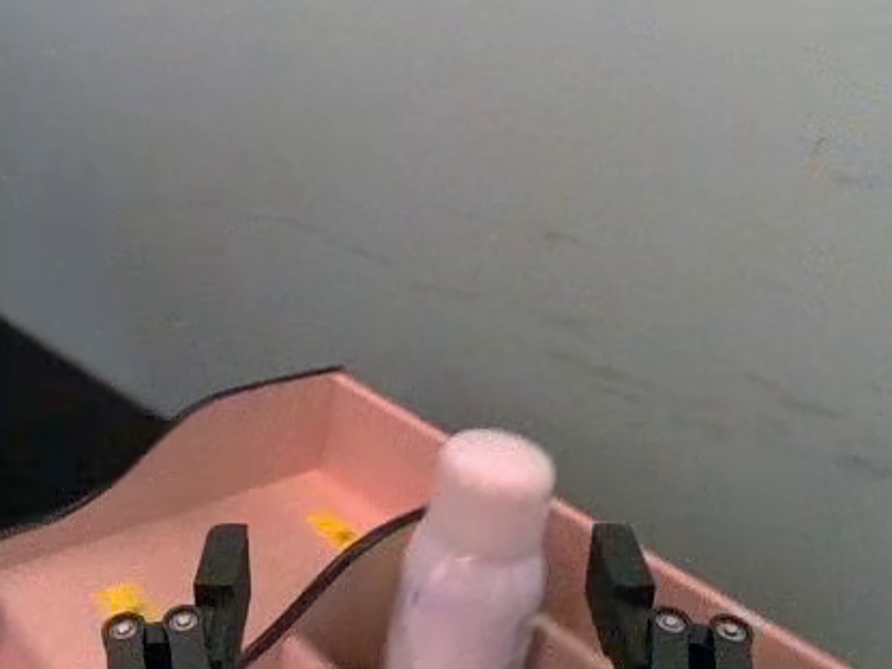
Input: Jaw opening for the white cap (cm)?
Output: ~3 cm
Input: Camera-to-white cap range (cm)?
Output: ~24 cm
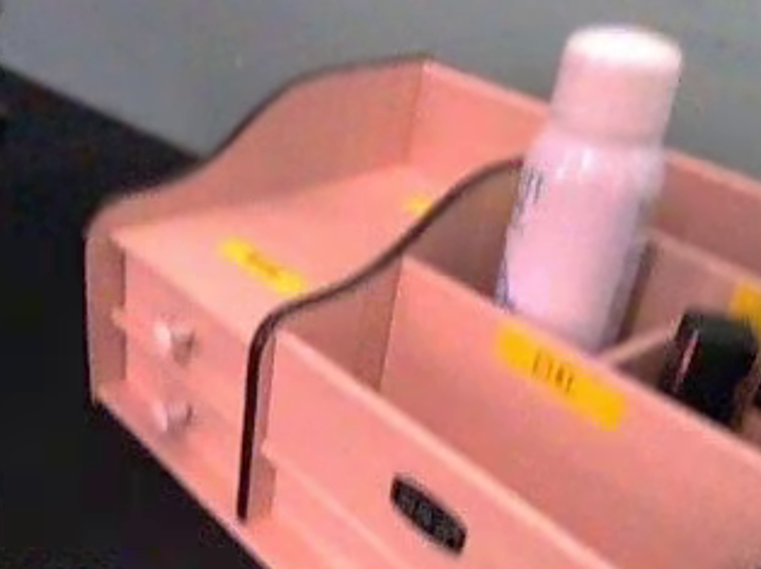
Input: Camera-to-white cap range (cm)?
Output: ~28 cm
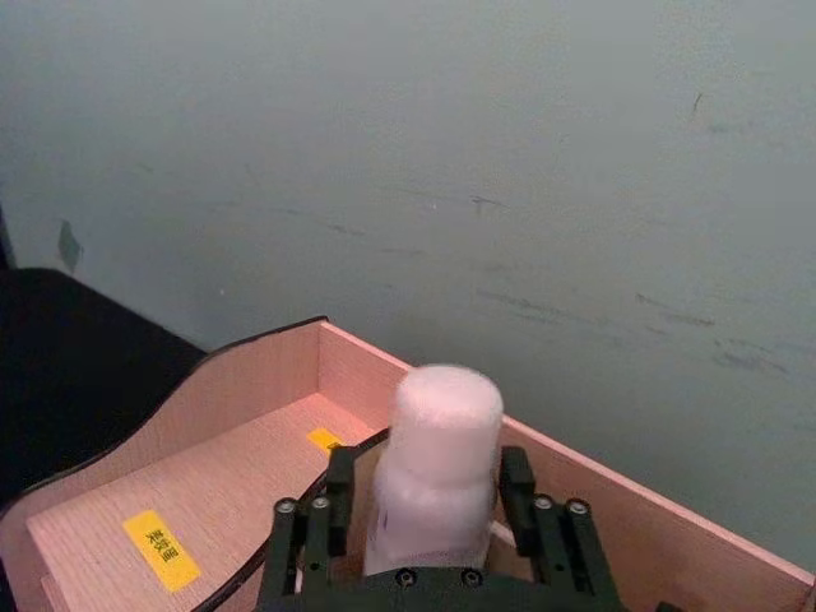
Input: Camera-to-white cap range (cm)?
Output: ~15 cm
